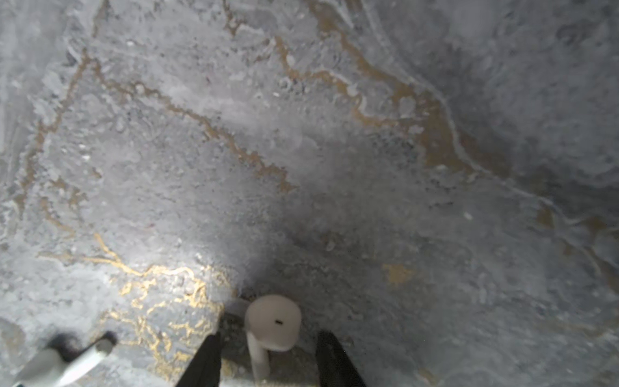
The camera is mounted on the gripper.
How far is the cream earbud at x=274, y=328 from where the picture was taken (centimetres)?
9.1 cm

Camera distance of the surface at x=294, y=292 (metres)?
0.094 m

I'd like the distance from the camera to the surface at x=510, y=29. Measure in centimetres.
8.6 cm

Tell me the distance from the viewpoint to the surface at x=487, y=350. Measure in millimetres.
104 mm

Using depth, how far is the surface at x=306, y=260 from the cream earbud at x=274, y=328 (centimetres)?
2.4 cm

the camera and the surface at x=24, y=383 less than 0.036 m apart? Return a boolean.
false

